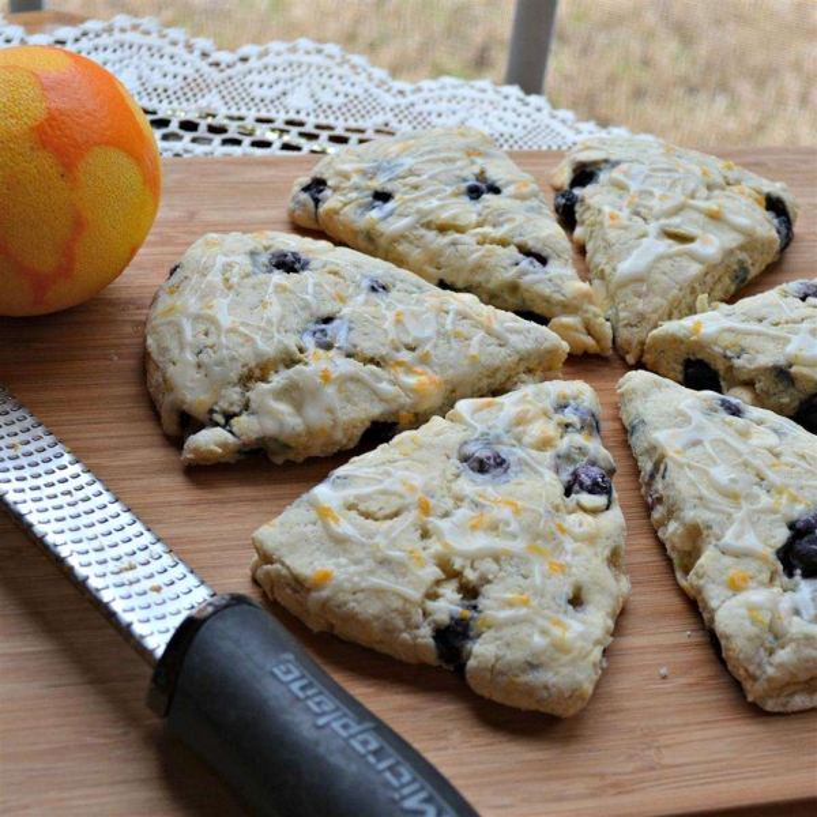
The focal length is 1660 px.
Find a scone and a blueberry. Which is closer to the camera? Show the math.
Scone: pixel (317, 347), depth ~ 42.5 cm
Blueberry: pixel (455, 636), depth ~ 37.0 cm
Comparison: 37.0 < 42.5
Closer to the camera: blueberry
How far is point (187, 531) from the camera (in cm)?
39.9
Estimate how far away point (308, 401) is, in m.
0.416
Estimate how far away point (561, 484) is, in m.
0.400
